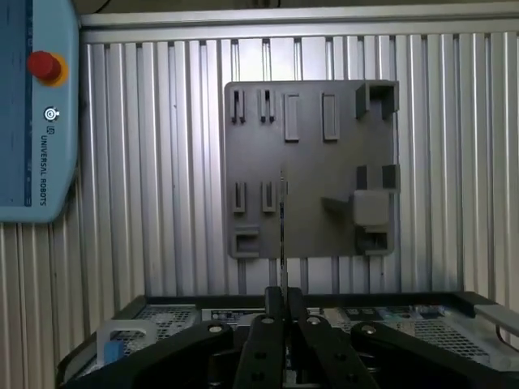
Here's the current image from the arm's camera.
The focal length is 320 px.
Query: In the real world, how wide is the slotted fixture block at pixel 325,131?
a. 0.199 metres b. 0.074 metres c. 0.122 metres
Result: a
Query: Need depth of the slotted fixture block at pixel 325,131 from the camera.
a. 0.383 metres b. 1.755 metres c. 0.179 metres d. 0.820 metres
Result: a
